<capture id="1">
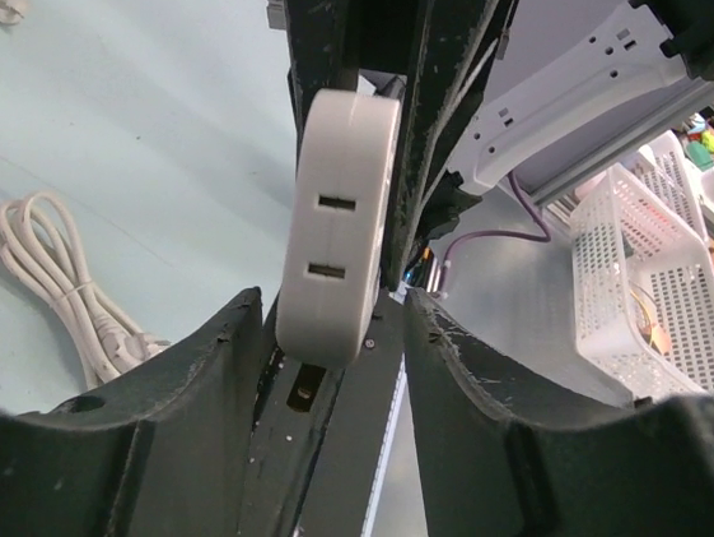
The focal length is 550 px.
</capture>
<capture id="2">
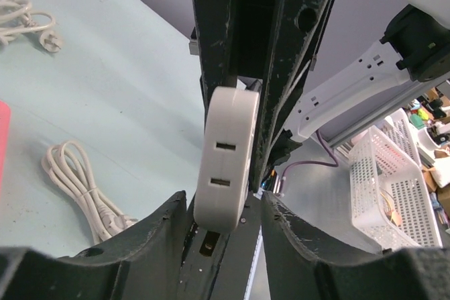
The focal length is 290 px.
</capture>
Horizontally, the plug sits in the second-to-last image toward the left.
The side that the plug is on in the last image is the left.
